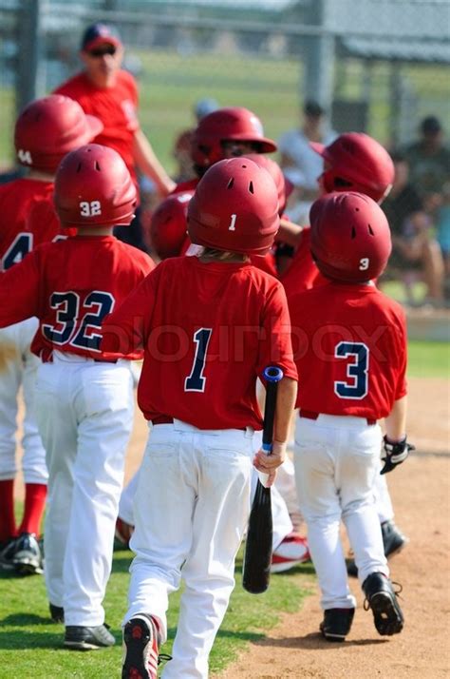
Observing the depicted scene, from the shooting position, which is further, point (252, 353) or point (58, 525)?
point (58, 525)

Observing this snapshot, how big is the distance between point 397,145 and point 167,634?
62.1ft

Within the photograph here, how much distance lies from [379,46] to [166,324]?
2055cm

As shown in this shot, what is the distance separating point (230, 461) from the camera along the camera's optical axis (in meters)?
7.62

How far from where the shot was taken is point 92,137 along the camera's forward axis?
37.7ft

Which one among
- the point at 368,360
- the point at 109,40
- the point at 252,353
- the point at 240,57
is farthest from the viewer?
the point at 240,57

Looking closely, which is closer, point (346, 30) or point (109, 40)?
point (109, 40)

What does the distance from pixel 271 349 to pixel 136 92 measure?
26.8 ft

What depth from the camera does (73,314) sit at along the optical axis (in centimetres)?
902

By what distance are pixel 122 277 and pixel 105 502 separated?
2.79 feet

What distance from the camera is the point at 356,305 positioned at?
9219mm

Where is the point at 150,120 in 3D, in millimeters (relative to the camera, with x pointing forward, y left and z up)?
(61875, 1922, 5643)

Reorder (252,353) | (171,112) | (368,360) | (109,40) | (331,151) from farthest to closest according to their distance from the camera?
(171,112)
(109,40)
(331,151)
(368,360)
(252,353)

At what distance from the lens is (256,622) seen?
380 inches

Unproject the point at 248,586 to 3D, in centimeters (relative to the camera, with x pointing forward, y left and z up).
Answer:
(817, -8, -84)

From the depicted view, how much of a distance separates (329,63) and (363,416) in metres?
15.2

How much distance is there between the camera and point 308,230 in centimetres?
1053

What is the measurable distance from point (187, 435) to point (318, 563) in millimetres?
1875

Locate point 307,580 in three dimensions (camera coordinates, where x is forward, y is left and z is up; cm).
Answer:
(1095, -37, -110)

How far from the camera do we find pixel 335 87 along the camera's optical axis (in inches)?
1145

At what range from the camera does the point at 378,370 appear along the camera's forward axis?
30.3 ft

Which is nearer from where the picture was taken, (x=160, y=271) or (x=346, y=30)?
(x=160, y=271)

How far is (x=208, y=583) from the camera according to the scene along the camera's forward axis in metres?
7.71
